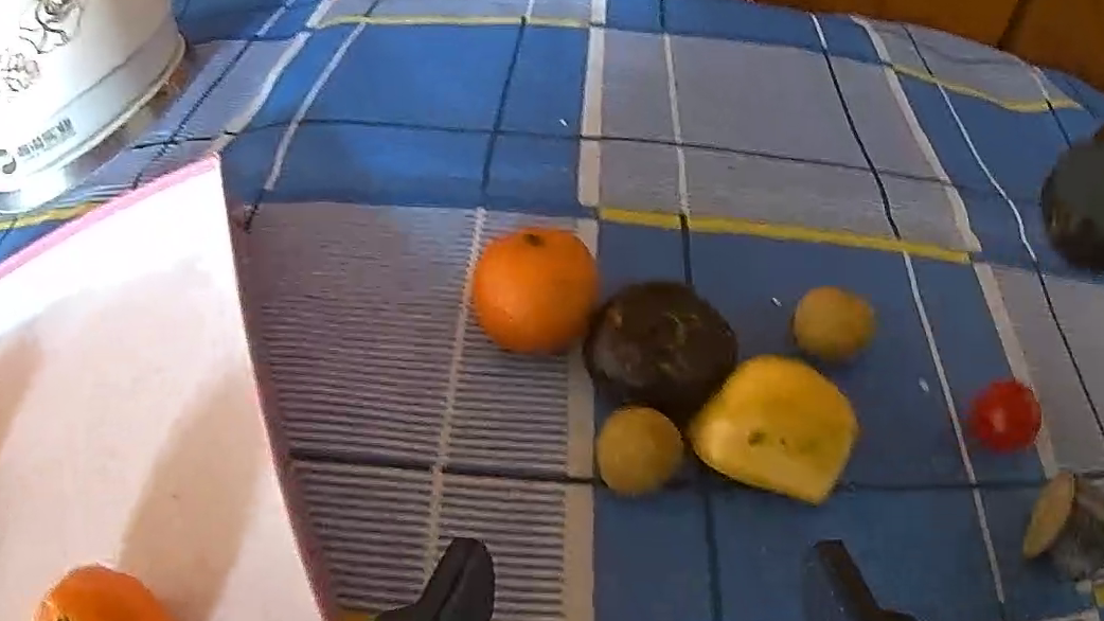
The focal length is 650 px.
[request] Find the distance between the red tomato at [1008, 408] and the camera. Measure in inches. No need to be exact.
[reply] ~8 in.
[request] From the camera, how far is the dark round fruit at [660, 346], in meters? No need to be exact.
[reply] ~0.19 m.
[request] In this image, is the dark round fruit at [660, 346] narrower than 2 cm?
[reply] Nope.
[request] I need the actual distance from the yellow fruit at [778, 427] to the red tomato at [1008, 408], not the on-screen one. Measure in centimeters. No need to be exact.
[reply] ~9 cm.
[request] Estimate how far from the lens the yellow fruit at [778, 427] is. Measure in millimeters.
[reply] ~178 mm.
